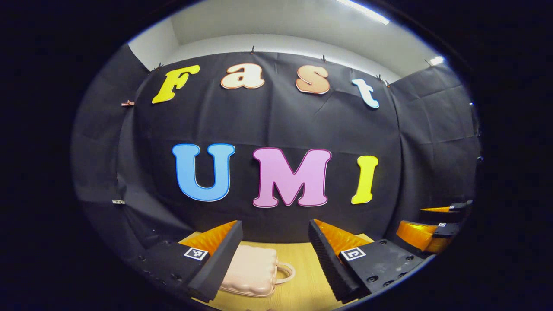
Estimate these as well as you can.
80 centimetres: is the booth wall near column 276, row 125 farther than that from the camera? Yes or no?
no
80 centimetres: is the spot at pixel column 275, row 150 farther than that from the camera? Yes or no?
no
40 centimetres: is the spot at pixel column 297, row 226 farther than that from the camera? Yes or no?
yes
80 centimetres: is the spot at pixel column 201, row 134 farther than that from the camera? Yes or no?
no
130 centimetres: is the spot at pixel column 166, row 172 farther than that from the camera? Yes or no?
no
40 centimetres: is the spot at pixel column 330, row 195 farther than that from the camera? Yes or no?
yes
